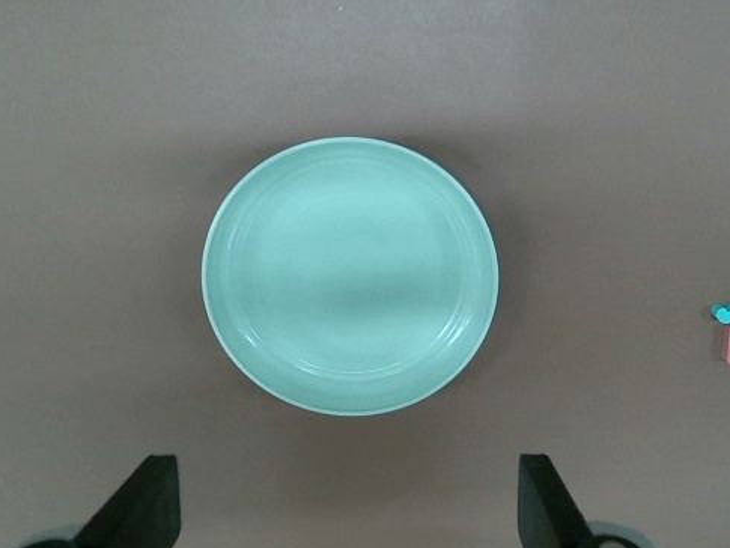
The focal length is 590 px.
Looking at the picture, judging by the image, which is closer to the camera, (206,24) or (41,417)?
(206,24)

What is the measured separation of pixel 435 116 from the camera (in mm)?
378

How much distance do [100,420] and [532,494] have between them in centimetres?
40.5

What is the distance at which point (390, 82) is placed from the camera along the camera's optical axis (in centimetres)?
37.2

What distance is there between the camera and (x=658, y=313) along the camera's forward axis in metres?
0.420

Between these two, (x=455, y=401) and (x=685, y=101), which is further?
(x=455, y=401)

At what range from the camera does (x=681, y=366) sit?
433mm

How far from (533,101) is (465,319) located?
0.509 ft

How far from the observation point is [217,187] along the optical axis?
0.397m

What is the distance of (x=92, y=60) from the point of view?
372 millimetres

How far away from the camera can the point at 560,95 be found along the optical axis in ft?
1.220

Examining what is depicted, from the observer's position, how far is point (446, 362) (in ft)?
1.364

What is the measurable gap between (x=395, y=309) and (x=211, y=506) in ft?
0.740

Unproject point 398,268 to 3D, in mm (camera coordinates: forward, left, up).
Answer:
(409, -23, 4)

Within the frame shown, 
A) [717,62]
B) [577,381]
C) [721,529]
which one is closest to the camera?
[717,62]

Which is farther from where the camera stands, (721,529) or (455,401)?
(721,529)

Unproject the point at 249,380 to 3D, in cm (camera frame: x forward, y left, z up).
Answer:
(44.3, 8.6, -7.9)

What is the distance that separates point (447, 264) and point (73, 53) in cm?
28.0

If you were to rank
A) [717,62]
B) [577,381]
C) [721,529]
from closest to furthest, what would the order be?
[717,62] → [577,381] → [721,529]

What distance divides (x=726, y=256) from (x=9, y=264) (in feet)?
1.667

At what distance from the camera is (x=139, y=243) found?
0.410 metres

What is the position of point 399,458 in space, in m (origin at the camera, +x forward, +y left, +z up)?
(0.463, -0.027, -0.144)

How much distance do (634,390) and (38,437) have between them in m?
0.459
